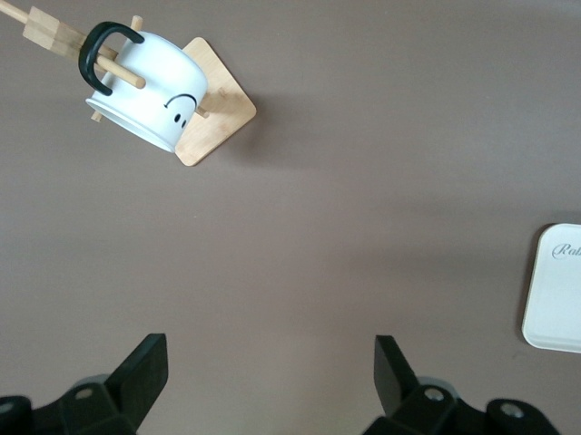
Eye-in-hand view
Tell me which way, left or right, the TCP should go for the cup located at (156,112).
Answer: left
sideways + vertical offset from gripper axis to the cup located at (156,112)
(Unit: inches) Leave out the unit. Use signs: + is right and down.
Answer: (-4.6, -5.8)
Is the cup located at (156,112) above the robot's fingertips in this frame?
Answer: yes
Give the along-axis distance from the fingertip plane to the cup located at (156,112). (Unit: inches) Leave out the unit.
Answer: 6.8
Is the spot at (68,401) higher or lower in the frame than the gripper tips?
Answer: lower
